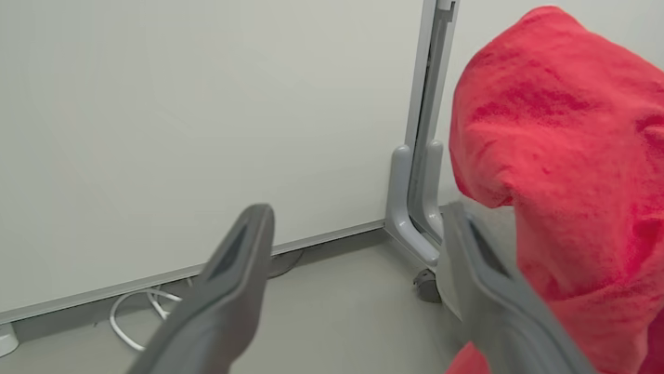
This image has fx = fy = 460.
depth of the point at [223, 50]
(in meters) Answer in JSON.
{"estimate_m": 0.640}

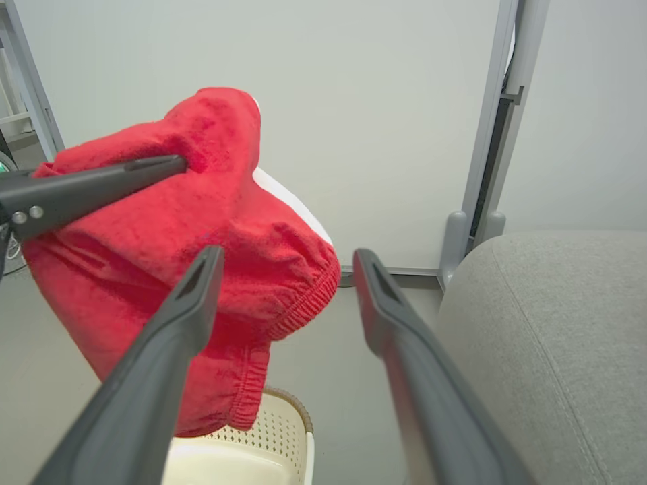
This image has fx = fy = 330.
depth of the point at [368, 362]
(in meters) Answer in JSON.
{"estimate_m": 0.707}

